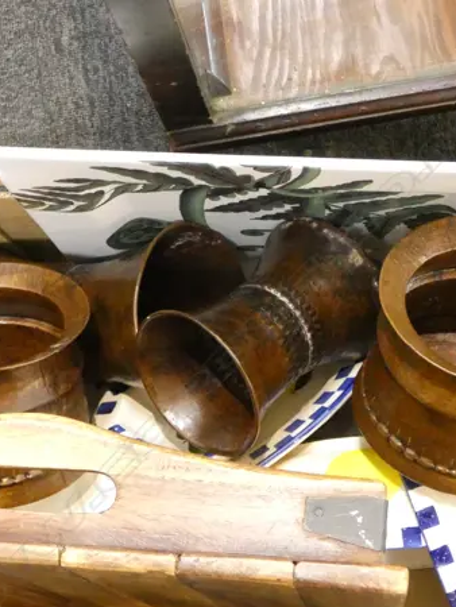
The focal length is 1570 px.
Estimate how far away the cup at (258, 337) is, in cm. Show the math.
Edges: (164, 419), (374, 243)
True size ≈ 19.4 cm
Size in the image = sqrt((374 - 164)^2 + (419 - 243)^2) = 274 px
Depth = focal length * true size / size in the image = 1570 * 19.4 / 274 = 111.2 cm
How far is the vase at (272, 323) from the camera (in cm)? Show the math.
Edges: (164, 419), (375, 243)
True size ≈ 19.4 cm
Size in the image = sqrt((375 - 164)^2 + (419 - 243)^2) = 275 px
Depth = focal length * true size / size in the image = 1570 * 19.4 / 275 = 110.8 cm
